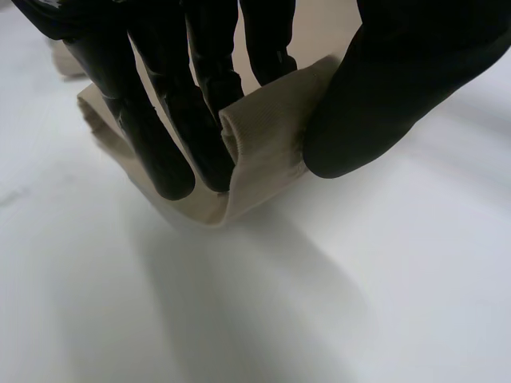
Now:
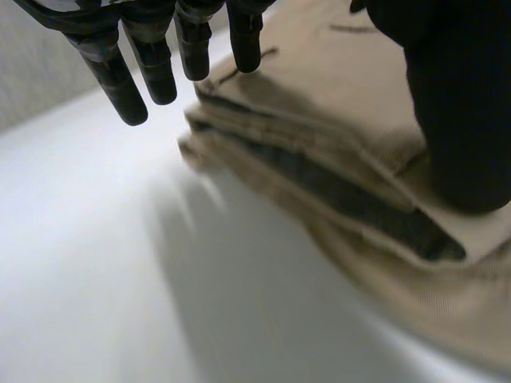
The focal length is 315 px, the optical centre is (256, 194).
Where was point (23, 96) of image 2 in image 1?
out of view
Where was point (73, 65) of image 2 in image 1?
out of view
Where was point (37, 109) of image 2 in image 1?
out of view
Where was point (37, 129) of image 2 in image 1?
out of view
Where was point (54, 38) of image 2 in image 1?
out of view
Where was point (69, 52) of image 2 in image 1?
out of view
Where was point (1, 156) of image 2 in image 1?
out of view
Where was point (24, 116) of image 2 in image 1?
out of view
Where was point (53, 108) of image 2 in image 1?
out of view
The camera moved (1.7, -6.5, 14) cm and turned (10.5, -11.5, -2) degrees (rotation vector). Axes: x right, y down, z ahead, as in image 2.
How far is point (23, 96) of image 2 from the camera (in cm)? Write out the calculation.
Same point in image 1: out of view, so can't triangulate
Estimated depth ≈ 56.1 cm
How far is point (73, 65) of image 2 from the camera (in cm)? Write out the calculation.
Same point in image 1: out of view, so can't triangulate
Estimated depth ≈ 57.4 cm
